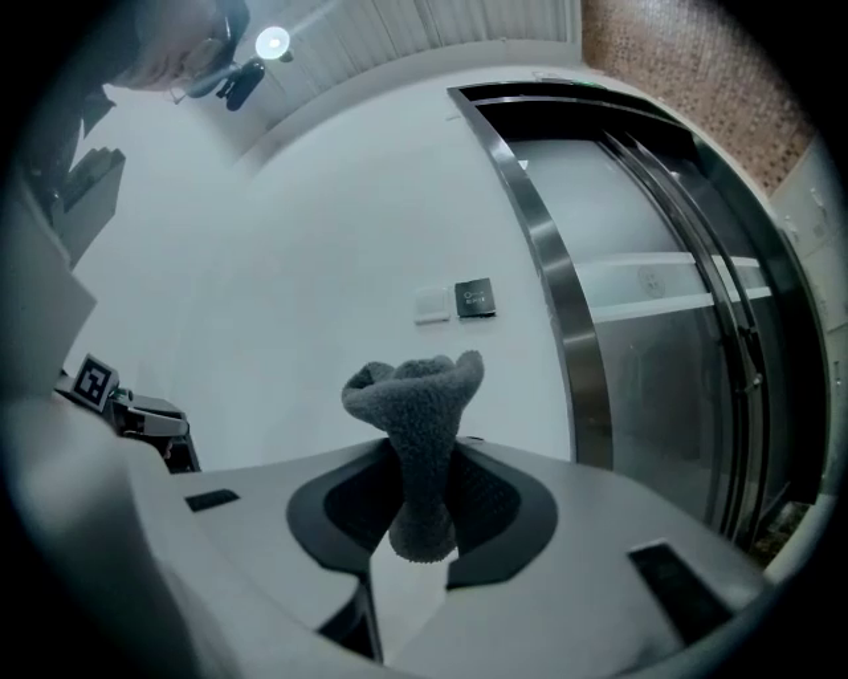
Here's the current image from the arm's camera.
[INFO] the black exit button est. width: 8.1 centimetres
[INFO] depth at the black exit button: 42.4 centimetres
